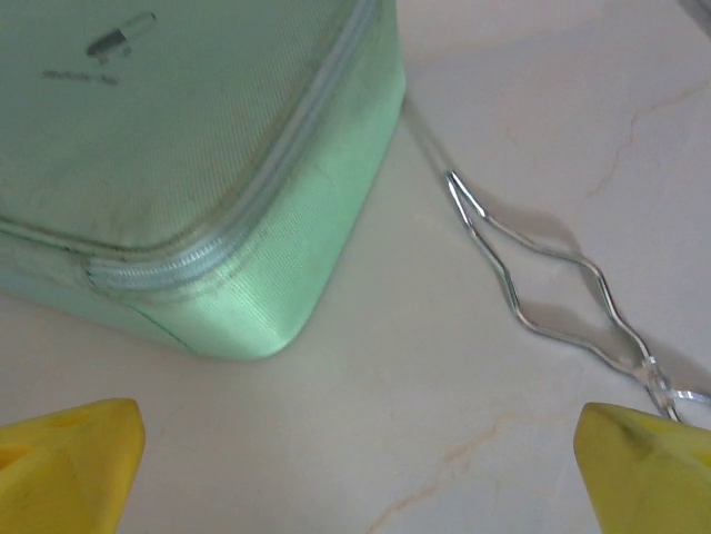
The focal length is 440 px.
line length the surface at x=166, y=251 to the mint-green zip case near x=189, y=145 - 47 millimetres
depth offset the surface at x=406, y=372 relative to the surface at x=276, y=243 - 30 millimetres
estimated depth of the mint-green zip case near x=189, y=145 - 162 millimetres
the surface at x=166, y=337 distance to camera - 199 millimetres
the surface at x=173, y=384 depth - 212 millimetres
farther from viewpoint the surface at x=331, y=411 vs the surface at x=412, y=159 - The surface at x=412, y=159
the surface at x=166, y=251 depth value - 139 millimetres
